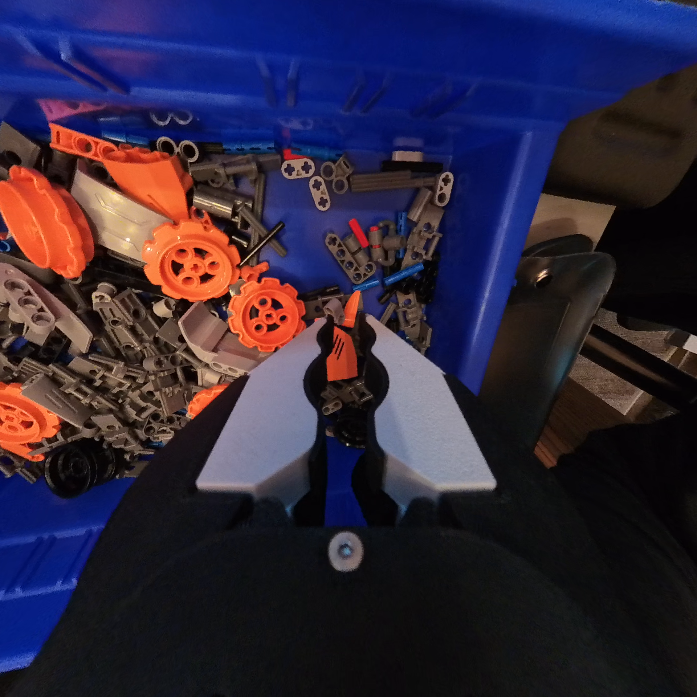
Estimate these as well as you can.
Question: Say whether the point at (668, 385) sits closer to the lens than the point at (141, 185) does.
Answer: No.

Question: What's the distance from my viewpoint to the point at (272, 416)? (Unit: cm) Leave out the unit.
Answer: 7.9

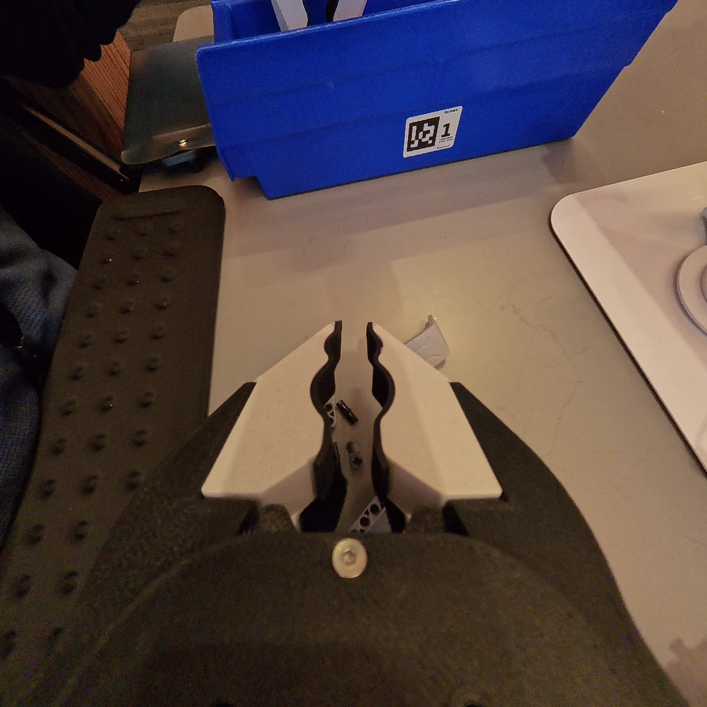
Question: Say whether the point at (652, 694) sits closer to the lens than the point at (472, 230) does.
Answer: Yes.

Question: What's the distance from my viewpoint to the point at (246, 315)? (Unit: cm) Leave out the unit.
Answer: 21.2

